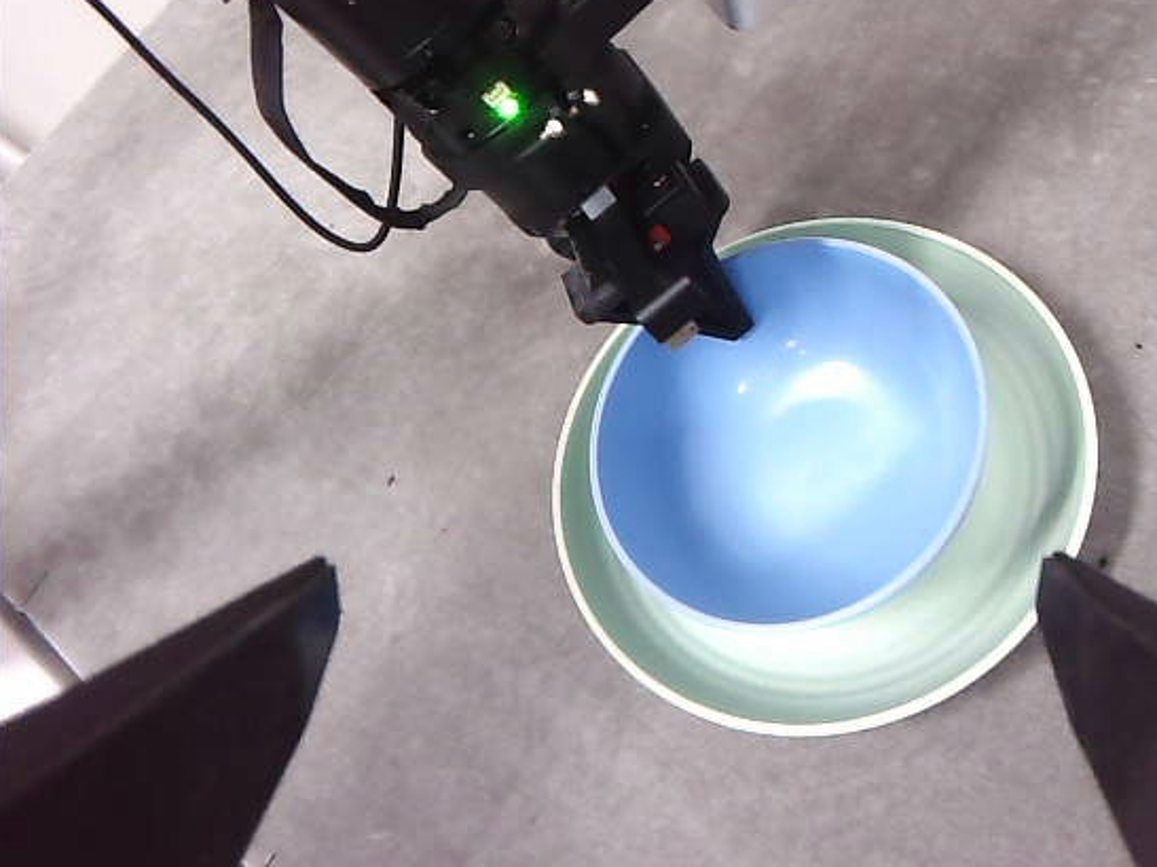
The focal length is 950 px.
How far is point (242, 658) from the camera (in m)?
0.100
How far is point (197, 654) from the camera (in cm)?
9.5
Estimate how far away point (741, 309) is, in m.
0.367
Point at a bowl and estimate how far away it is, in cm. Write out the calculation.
Location: (787, 434)
Edge pixels: (788, 240), (788, 622)
Size in pixels = 622 - 240 = 382 px
Real size ≈ 13.8 cm
Distance from the camera = focal length · real size / size in pixels = 950 · 13.8 / 382 = 34.3 cm
